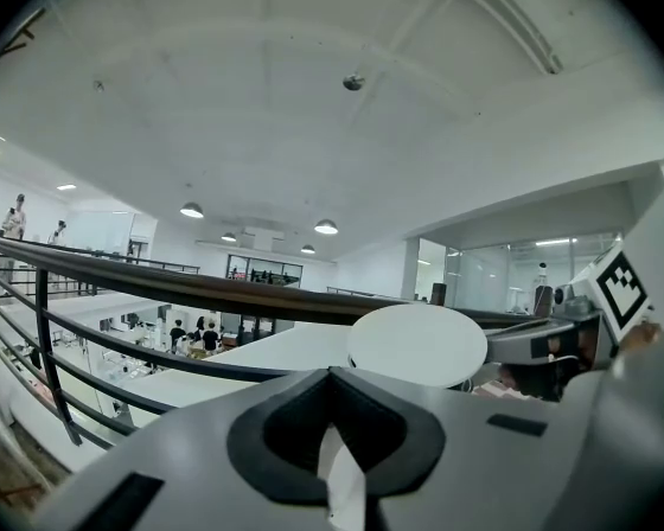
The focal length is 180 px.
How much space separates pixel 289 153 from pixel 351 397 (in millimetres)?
4000

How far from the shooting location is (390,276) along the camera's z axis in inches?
149.63

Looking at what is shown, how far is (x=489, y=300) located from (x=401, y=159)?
3.354 m

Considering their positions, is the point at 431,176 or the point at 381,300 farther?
the point at 431,176

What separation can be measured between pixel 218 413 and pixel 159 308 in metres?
7.754

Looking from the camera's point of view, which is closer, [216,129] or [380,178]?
[216,129]

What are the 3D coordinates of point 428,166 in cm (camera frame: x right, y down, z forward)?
(153.7, -159.3, 250.9)

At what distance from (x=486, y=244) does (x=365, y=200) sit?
2.977 meters

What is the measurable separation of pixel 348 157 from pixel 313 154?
67.0 cm

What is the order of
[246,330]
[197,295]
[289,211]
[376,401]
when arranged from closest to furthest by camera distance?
[376,401], [197,295], [289,211], [246,330]

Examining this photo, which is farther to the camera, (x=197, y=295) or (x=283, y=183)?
(x=283, y=183)

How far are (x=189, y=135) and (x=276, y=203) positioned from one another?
2.822 meters

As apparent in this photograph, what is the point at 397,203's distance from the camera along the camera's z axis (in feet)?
10.766

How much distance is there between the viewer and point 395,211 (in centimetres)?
333.6

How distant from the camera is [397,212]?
3275mm

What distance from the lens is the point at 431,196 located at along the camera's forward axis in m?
2.481

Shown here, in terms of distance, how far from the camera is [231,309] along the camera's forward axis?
0.371 metres

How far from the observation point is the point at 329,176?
3.798 metres

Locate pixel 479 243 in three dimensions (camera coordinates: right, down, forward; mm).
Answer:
(3086, -504, 3180)

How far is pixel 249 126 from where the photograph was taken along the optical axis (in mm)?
2573

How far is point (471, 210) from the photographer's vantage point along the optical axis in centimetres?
181.9

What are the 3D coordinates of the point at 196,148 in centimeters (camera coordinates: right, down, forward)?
(-274.3, -246.9, 280.5)

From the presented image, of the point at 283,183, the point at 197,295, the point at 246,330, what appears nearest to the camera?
the point at 197,295
